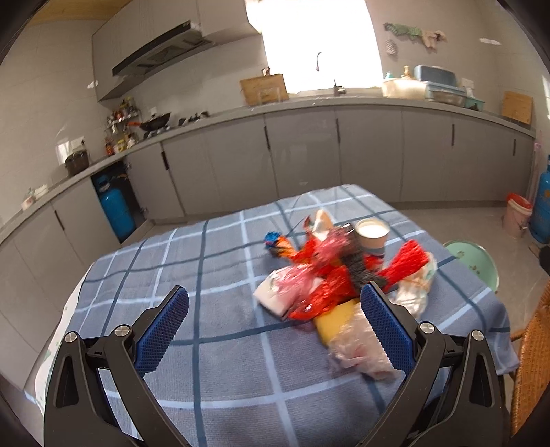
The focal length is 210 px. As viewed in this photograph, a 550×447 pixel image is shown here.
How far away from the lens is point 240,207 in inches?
60.46

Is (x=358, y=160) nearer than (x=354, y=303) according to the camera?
No

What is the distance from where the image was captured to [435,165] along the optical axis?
1.064 meters

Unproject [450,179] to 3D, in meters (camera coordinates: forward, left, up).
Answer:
(1.076, -1.253, 0.325)

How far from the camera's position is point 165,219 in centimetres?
175.7

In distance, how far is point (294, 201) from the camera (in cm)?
58.3

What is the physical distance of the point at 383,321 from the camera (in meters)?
0.081

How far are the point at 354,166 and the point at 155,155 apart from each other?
4.723 feet

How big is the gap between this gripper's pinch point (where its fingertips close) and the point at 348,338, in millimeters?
120

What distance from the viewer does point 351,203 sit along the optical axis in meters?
0.536

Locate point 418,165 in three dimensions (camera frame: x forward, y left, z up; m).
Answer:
(1.101, -0.952, 0.392)

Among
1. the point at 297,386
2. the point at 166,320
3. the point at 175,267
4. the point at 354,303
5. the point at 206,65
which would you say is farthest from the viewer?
the point at 206,65

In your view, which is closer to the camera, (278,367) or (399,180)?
(278,367)

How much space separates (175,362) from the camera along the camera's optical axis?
238 mm

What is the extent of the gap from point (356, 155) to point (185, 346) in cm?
127.5

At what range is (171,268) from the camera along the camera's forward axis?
1.412 feet

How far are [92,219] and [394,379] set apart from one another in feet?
5.795

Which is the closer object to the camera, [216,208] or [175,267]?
[175,267]

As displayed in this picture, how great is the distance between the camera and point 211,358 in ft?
0.799

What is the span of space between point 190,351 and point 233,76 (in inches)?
76.04

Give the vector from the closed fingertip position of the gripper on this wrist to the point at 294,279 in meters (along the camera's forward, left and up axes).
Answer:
(0.125, -0.028, -0.031)

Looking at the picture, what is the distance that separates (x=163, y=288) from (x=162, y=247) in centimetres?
16.3

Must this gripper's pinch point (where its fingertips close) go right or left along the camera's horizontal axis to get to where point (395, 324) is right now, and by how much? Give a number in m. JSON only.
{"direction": "right", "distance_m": 0.051}

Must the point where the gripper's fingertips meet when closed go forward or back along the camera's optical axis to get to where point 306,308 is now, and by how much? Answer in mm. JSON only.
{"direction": "forward", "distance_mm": 121}

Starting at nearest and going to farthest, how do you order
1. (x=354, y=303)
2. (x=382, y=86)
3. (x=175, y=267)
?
(x=354, y=303) < (x=175, y=267) < (x=382, y=86)

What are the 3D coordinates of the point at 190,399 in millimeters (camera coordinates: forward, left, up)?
(187, 104, -221)

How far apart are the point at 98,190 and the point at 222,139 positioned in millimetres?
1187
